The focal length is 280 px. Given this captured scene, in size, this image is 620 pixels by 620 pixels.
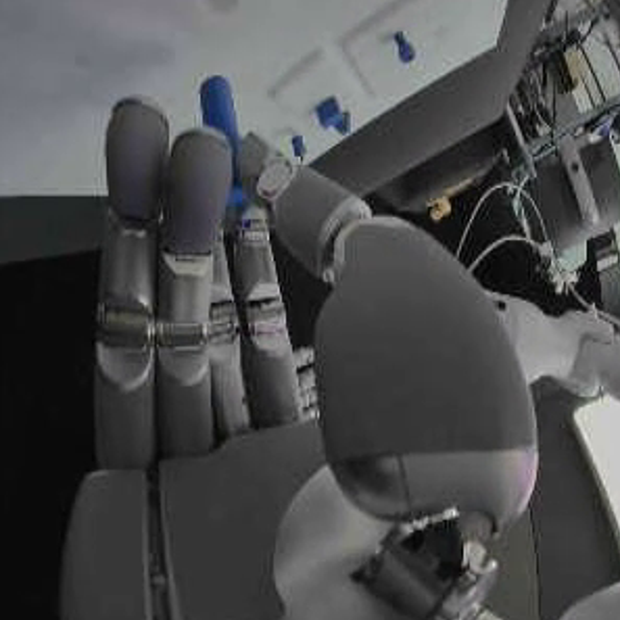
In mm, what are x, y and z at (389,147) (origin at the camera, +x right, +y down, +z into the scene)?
(145, -231, 454)

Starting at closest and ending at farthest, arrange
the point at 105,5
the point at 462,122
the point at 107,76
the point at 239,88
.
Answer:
the point at 105,5
the point at 107,76
the point at 239,88
the point at 462,122

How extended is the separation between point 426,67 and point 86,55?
0.997 ft

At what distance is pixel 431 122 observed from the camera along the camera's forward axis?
408mm

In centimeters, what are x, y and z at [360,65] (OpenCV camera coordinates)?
(4.6, -16.9, 20.3)

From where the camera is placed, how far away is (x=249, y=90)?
0.591 ft

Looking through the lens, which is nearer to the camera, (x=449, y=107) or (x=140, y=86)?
(x=140, y=86)

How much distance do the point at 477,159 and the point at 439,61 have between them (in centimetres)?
126.8

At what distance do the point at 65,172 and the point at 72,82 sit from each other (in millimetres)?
82

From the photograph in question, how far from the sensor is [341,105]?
0.842 feet

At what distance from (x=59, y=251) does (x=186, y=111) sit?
0.236 m

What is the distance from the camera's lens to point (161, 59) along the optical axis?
11.7 centimetres

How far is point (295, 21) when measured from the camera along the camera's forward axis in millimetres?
136

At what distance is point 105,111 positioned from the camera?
0.127 metres

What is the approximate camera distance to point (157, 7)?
0.287ft

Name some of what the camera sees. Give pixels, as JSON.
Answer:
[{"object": "small blue peg", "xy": [216, 101]}]

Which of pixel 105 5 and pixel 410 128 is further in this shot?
pixel 410 128

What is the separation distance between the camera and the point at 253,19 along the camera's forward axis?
0.401 ft
